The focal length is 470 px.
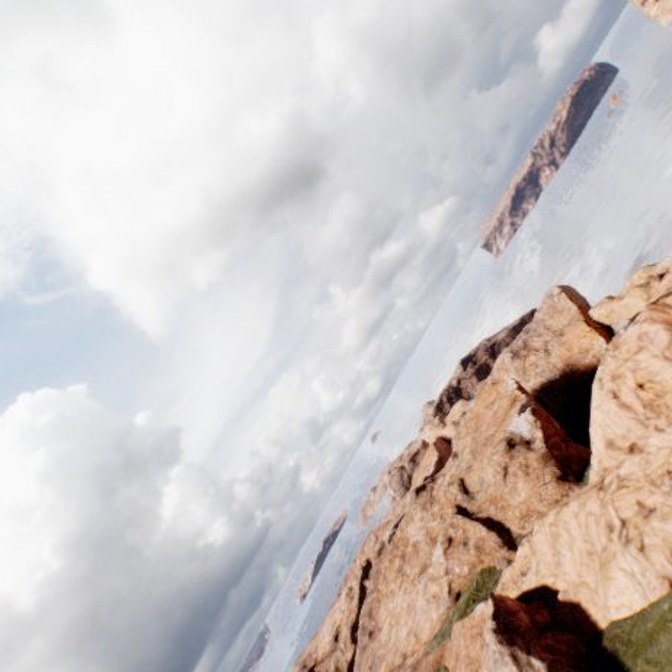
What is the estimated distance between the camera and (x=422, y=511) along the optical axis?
6322cm

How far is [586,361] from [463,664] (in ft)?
143

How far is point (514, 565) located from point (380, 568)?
1565 inches

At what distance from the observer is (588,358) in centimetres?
5751

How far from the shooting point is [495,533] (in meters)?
38.3

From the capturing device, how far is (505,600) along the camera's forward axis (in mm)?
25045

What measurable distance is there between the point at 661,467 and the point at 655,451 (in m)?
0.71

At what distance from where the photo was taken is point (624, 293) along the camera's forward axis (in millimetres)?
55888

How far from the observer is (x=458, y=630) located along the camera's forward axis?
28.3 m

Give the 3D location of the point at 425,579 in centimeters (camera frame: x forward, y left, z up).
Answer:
(4497, -886, -2348)

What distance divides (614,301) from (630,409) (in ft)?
119

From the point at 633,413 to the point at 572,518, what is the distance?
6669 mm

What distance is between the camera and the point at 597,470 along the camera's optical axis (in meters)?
27.1

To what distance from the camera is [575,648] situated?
1920 centimetres

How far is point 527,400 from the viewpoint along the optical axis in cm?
4618

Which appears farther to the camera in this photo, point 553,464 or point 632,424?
point 553,464

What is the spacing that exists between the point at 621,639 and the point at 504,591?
1256 centimetres

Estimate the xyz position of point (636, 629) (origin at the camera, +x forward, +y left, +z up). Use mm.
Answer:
(17162, -11439, -11083)

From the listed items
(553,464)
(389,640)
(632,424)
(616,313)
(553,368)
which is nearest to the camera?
(632,424)

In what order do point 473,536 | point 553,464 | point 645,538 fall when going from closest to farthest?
point 645,538, point 553,464, point 473,536

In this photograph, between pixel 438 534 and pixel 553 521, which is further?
pixel 438 534

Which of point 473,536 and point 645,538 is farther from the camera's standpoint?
point 473,536

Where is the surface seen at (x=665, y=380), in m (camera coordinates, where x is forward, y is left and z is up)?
(23.60, -17.52, -2.34)
